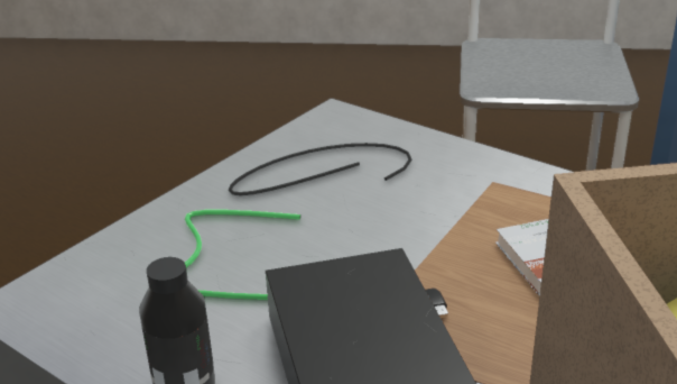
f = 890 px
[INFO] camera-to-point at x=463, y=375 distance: 25.6 inches
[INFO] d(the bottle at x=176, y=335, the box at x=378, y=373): 6.1 inches
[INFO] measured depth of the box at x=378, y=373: 25.8 inches
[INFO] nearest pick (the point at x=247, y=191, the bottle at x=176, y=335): The bottle at x=176, y=335
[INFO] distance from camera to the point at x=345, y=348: 26.7 inches
